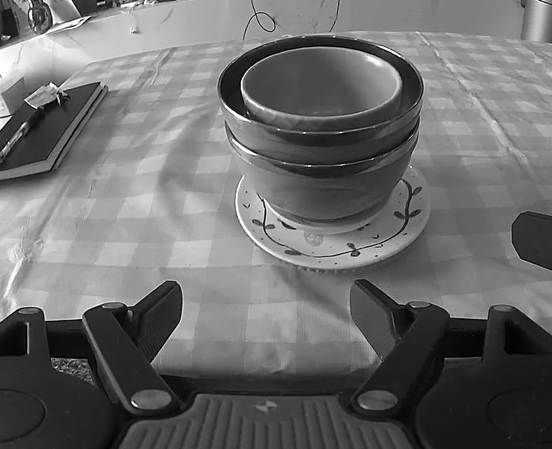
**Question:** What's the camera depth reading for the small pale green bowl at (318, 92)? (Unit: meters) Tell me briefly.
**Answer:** 0.246m.

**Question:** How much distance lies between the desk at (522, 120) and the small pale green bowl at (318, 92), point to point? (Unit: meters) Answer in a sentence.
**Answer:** The distance is about 0.291m.

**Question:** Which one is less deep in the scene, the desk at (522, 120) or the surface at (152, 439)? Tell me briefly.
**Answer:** Going with the surface at (152, 439).

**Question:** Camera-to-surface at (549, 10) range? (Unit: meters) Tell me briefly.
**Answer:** Around 1.132m.

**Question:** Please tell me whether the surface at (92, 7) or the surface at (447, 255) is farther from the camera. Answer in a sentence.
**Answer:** The surface at (92, 7) lies farther out.

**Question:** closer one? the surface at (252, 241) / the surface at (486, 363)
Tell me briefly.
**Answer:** Closer: the surface at (486, 363)

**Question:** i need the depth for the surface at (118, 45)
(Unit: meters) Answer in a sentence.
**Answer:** Its depth is about 1.522m.

